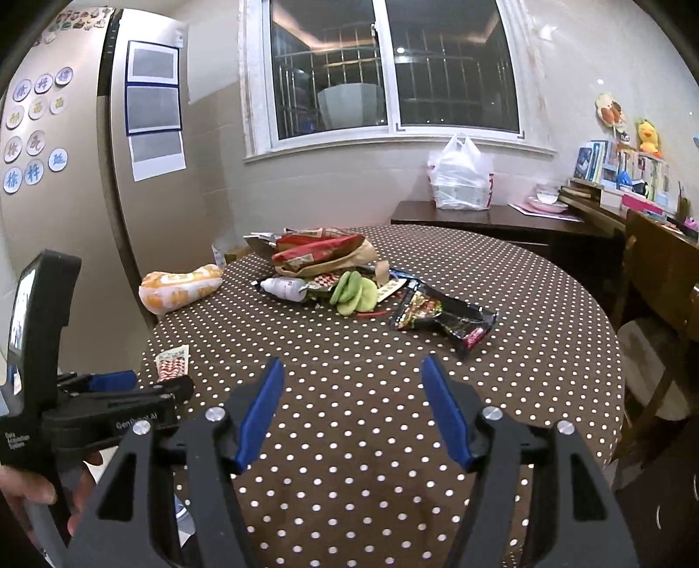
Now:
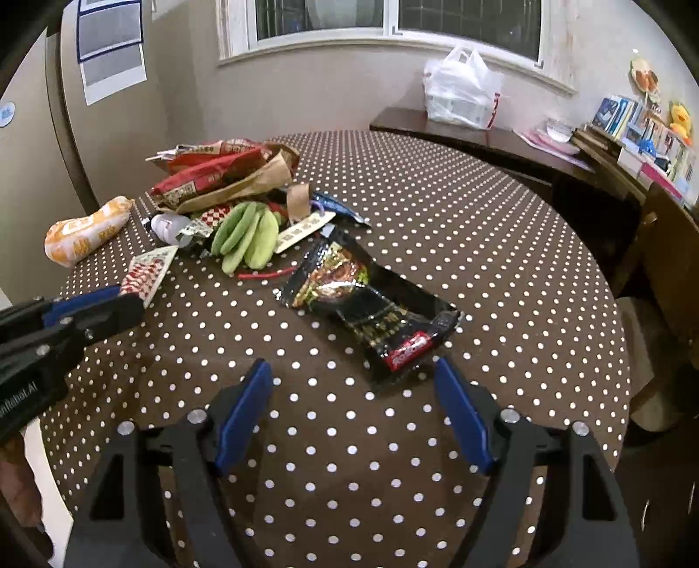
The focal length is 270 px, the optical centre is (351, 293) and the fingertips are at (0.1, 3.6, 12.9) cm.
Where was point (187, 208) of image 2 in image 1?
[304, 272]
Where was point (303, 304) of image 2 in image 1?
[408, 324]
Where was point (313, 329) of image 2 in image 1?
[415, 338]
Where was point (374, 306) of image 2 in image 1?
[451, 318]
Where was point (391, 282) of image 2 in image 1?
[456, 306]
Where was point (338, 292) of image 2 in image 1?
[427, 315]
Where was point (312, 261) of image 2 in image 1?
[406, 302]
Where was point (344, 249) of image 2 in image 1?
[424, 294]
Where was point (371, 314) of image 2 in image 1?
[452, 321]
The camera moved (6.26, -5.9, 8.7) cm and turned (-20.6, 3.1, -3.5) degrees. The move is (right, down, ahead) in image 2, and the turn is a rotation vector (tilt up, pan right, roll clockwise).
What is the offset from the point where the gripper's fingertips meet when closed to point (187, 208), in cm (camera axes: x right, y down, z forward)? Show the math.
Same point in image 1: (304, 272)
Lens distortion: too large to triangulate
Depth ≈ 16.6 cm
Right of the camera ≈ -12.1 cm
Down from the camera ≈ -6.3 cm
Offset = (right, down, depth) - fingertips = (-12.1, -6.3, 16.6) - (0.1, 3.6, 12.9) = (-12.2, -9.9, 3.7) cm
Between the fingers? no
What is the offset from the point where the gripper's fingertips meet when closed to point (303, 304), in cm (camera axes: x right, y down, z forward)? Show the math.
Same point in image 1: (408, 324)
Lens distortion: small
Without the rotation = (408, 324) rotated by (20.6, -3.1, 3.5) degrees = (395, 229)
Parallax in x = 395 - 303 = 92 px
Pixels from centre = 395 - 351 = 44 px
Depth = (focal length * move right - pixels from centre * move ahead) / parallax = (270 * 6.26 - 44 * 8.7) / 92 = (1690.2 - 382.8) / 92 = 1307.4 / 92 = 14.2 cm
Right of the camera = (x - centre x) * depth / focal length = (303 - 351) * 14.2 / 270 = -2.5 cm
Down from the camera = (y - centre y) * depth / focal length = (304 - 293) * 14.2 / 270 = 0.6 cm
Offset = (right, down, depth) - fingertips = (-2.5, 0.6, 14.2) - (0.1, 3.6, 12.9) = (-2.6, -3.0, 1.3) cm
Between the fingers? no
